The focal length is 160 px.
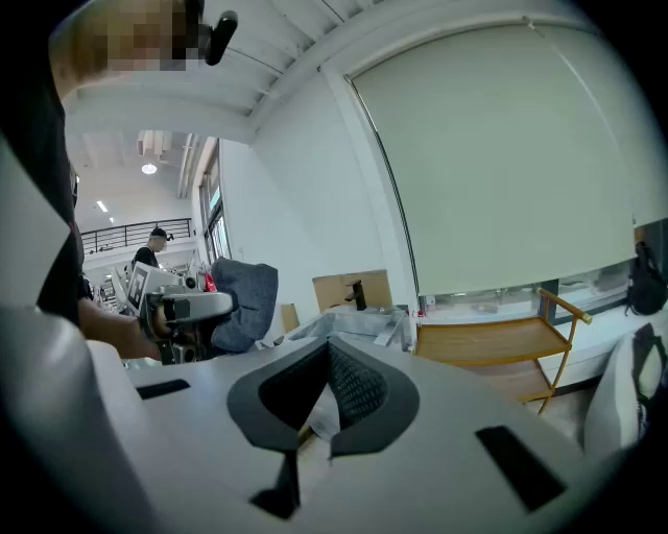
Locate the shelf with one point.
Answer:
[502, 339]

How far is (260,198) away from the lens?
1.59 m

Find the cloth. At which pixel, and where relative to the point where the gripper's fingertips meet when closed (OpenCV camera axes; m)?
(245,296), offset (-0.080, -0.017, 0.040)

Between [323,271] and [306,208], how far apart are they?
51.6cm

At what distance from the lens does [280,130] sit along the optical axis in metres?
1.25

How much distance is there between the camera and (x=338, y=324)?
0.95 m

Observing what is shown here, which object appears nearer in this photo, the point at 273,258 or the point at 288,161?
the point at 288,161

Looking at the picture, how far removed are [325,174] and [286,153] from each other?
552mm

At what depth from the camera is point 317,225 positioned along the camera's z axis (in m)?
1.15

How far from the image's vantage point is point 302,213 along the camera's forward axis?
1231mm

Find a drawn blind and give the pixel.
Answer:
[510,156]

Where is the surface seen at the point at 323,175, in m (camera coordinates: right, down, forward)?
(-0.064, -0.616, 1.050)

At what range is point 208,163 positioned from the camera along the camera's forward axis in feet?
12.63

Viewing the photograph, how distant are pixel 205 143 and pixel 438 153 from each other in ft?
18.36

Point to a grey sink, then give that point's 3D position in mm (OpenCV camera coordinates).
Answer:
(359, 323), at (158, 359, 858)

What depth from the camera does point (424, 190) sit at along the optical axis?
0.86m

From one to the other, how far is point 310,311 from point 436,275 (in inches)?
40.87

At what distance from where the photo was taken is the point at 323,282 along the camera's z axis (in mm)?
1193

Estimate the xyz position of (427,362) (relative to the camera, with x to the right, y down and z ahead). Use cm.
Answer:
(4.8, 5.2, 6.5)

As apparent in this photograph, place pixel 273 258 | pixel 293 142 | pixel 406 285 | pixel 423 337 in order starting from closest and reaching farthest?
1. pixel 423 337
2. pixel 406 285
3. pixel 293 142
4. pixel 273 258

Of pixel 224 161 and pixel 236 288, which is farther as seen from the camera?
pixel 224 161
